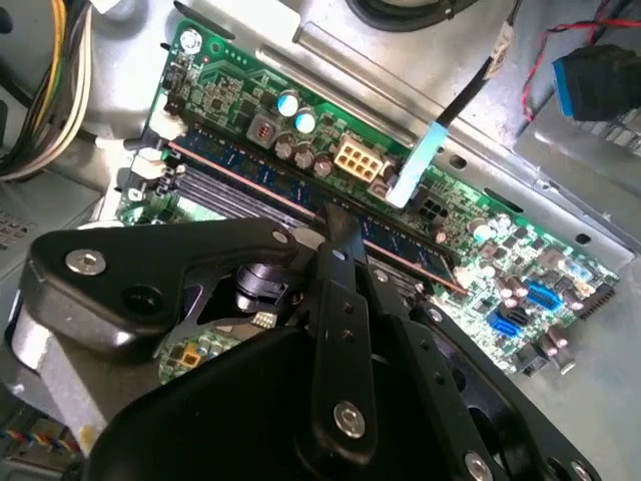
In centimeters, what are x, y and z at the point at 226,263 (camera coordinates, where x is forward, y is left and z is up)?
(9.4, 2.2, -0.6)

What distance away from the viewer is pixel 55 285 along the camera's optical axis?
0.063 meters

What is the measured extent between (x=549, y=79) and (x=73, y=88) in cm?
20.2

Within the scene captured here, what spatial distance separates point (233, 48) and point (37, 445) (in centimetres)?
22.8

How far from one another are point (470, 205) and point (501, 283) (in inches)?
1.85

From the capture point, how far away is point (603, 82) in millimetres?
123

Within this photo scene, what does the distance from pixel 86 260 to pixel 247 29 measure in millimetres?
122

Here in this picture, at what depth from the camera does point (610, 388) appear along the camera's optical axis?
19.3 cm

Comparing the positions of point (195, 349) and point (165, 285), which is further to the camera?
point (195, 349)

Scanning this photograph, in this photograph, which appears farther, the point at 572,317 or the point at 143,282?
the point at 572,317

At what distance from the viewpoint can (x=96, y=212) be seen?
187 mm

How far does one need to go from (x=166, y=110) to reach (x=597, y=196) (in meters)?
0.159

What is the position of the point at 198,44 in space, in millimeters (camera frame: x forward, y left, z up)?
(151, 46, 75)

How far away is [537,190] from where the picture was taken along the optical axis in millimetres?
193

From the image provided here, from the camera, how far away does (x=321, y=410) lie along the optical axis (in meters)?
0.062

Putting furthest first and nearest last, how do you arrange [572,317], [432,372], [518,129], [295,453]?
[572,317], [518,129], [432,372], [295,453]

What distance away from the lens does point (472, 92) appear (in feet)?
0.512

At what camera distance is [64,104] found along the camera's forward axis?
0.533 feet

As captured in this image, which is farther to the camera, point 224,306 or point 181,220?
point 181,220

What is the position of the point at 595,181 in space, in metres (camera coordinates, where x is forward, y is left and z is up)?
(0.133, -0.093, 0.020)

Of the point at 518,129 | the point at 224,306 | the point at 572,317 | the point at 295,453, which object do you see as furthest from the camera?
the point at 572,317

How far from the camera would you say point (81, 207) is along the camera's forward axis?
0.175 metres

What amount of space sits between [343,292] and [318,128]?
89mm
